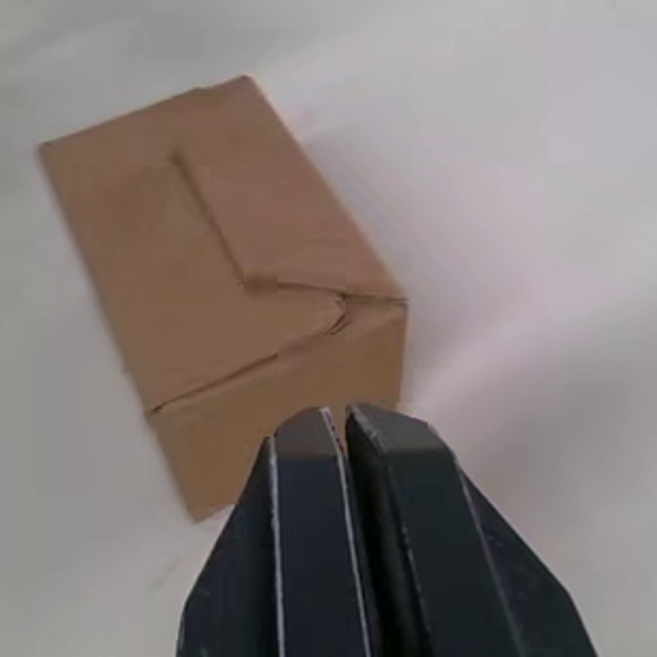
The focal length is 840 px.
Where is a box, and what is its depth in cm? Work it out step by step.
Pixel: (251, 306)
Opposite edges: (115, 333), (360, 233)
Size in the image = sqrt((360 - 115)^2 + (333 - 233)^2) = 265 px
Physical size: about 6.8 cm
Depth = focal length * physical size / size in the image = 840 * 6.8 / 265 = 21.6 cm
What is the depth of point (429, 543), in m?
0.067
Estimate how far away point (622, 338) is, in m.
0.263
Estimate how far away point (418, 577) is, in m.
0.065
